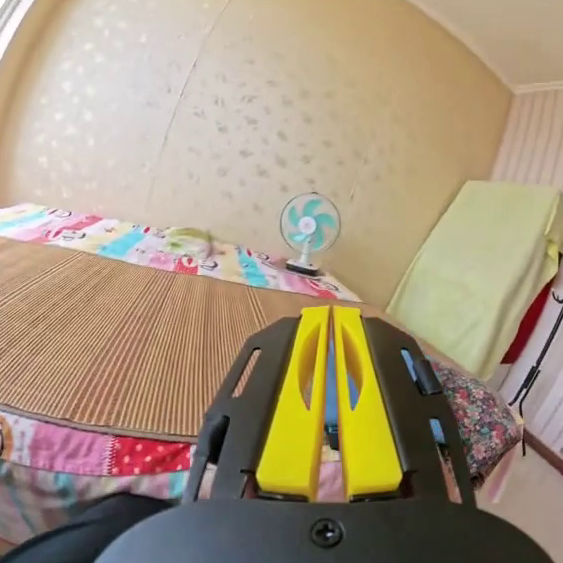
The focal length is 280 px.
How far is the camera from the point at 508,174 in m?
1.707

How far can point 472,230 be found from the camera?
162.0 centimetres

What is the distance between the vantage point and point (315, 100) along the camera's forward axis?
5.272ft

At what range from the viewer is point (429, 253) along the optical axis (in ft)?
6.102

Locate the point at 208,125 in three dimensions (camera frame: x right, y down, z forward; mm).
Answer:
(-469, -955, 1587)

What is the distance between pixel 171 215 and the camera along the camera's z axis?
1708mm

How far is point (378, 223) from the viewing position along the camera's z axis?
188.1 cm

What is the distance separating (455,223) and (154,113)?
84.06 inches

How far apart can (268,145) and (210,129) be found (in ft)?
1.222

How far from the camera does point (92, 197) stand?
5.195ft

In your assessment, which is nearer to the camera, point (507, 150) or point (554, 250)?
point (554, 250)

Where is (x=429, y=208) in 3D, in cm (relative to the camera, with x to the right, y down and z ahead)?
(108.6, -57.6, 188.4)

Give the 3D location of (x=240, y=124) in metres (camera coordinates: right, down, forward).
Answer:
(-0.276, -0.968, 1.613)

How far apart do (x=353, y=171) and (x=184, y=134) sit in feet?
3.599

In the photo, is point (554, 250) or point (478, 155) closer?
point (554, 250)

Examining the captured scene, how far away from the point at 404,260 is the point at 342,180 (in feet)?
2.528

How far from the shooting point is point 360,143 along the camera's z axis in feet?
5.616

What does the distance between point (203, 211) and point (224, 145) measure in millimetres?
426

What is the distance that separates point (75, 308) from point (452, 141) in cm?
241.7

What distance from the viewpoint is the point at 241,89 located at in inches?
60.90
